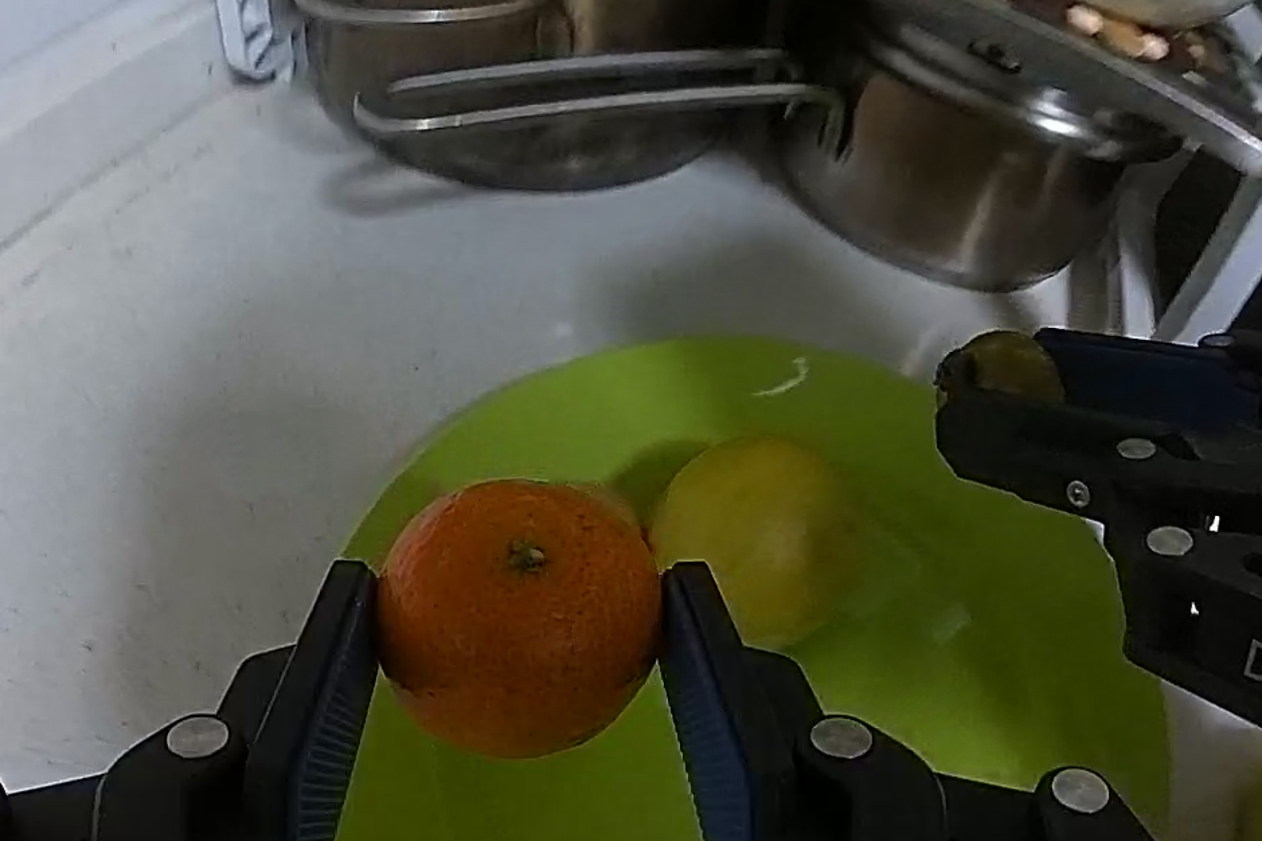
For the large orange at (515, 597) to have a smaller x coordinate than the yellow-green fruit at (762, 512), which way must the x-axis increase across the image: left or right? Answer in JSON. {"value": "right"}
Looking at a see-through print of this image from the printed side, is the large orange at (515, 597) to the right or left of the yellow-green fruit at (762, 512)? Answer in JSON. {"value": "left"}
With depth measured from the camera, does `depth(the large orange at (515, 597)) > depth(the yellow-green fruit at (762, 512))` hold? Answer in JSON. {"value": "no"}
